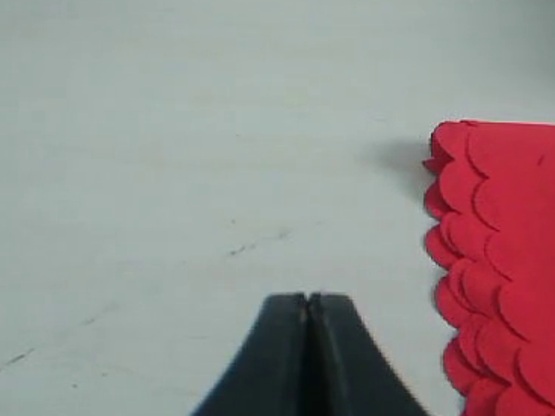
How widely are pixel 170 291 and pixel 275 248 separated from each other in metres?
0.058

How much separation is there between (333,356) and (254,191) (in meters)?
0.323

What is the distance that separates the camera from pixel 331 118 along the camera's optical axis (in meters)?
0.476

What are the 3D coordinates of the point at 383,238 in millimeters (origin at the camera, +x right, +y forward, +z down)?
(55, 389, 16)

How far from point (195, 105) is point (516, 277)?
9.07 inches

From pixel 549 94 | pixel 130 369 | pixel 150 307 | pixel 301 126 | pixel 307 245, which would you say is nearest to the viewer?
pixel 130 369

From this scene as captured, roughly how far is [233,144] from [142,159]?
5.5 centimetres

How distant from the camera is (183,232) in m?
0.389

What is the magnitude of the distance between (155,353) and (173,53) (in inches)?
10.59

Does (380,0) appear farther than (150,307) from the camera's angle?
Yes

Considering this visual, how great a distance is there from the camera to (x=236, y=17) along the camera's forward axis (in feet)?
1.917

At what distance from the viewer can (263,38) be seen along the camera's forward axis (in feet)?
1.826

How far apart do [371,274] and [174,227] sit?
105mm

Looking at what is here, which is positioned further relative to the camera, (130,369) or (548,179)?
(548,179)

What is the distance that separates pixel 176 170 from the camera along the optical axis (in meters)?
0.430

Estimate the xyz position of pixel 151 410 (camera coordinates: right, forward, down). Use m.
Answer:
(-0.050, 0.309, 0.080)

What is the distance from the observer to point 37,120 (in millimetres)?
466

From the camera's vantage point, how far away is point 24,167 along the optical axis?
428 millimetres

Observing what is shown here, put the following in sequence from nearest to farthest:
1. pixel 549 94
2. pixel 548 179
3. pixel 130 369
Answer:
1. pixel 130 369
2. pixel 548 179
3. pixel 549 94

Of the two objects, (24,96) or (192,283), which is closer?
(192,283)

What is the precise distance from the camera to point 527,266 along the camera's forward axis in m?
0.368

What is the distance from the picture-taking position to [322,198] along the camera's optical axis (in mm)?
413

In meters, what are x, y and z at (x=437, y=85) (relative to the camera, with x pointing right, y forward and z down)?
(0.112, 0.511, -0.085)
